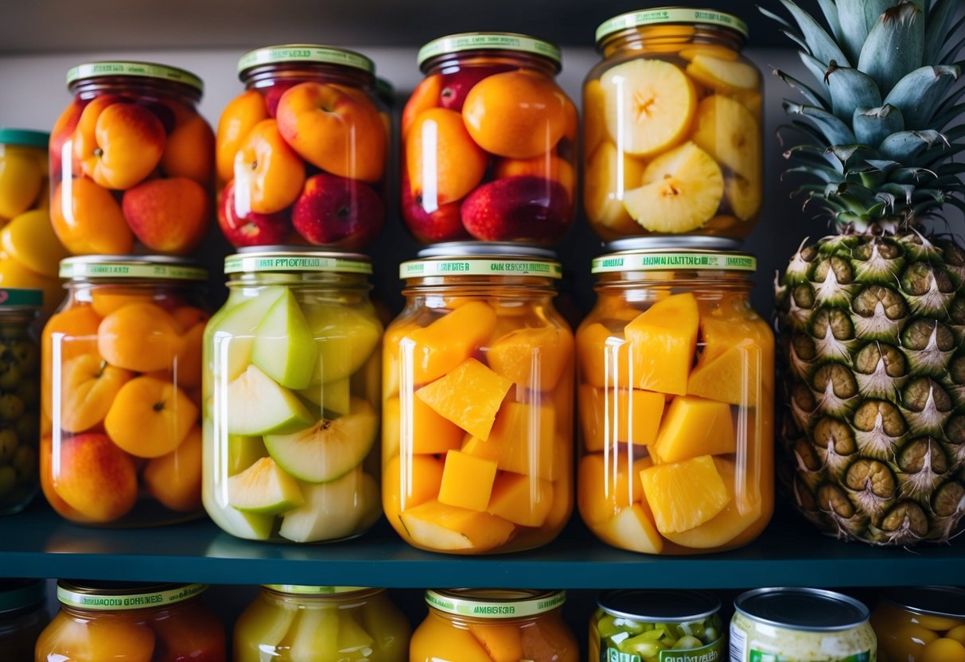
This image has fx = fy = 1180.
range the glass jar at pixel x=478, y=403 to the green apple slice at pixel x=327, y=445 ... 0.088 m
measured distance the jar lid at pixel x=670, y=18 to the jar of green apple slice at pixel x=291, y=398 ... 0.288 m
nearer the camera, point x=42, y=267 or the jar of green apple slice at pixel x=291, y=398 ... the jar of green apple slice at pixel x=291, y=398
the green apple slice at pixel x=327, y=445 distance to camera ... 0.621 m
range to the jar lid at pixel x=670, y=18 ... 0.639 m
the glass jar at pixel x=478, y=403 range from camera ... 0.590 m
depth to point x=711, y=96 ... 0.633 m
